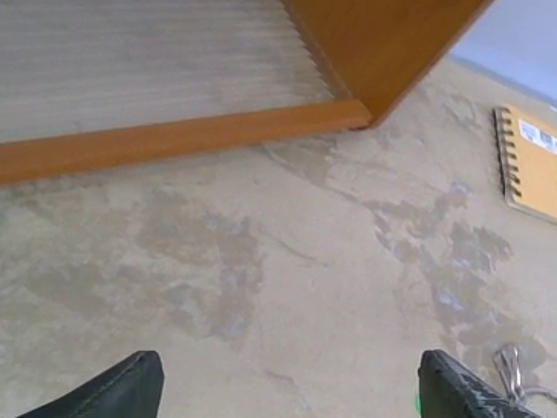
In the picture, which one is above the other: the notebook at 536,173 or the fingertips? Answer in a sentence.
The notebook at 536,173 appears above the fingertips in the picture.
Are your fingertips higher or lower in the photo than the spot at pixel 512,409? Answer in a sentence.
The fingertips are higher in the photo.
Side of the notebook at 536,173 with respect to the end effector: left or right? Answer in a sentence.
Relative to the end effector, the notebook at 536,173 falls on the right.
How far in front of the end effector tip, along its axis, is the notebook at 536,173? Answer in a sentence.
The notebook at 536,173 lies ahead of the gripper tips, along the gripper axis, by 0.313 m.
